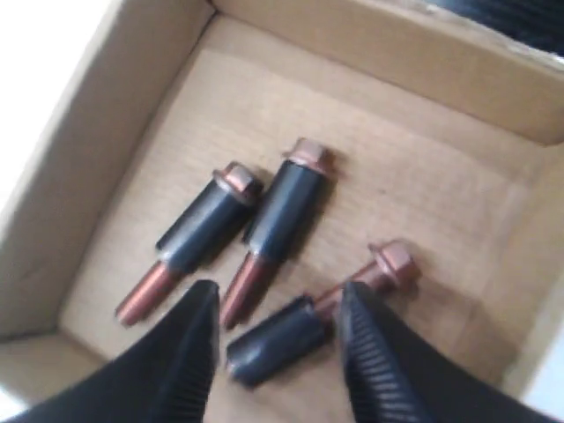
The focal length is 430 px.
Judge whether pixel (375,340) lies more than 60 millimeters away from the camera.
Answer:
Yes
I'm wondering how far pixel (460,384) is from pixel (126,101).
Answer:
150 millimeters
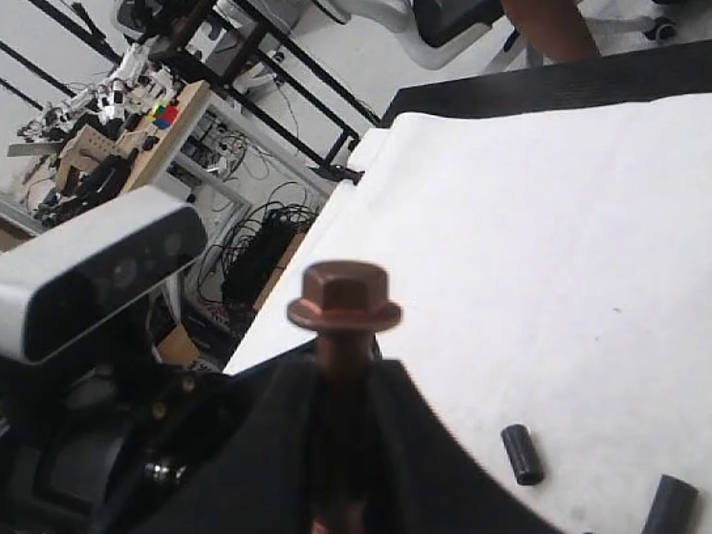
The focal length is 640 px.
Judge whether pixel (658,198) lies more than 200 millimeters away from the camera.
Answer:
Yes
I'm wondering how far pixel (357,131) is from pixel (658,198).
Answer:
2180 millimeters
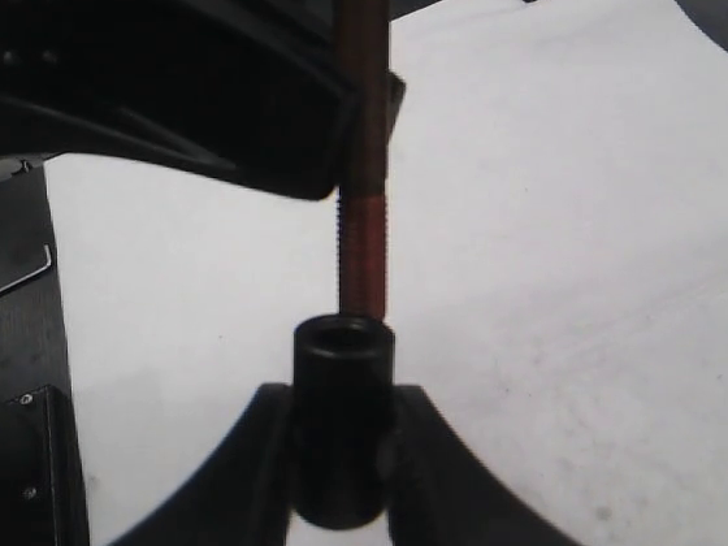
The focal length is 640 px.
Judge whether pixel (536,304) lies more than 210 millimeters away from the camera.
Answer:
Yes
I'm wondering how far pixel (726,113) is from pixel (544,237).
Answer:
185 millimeters
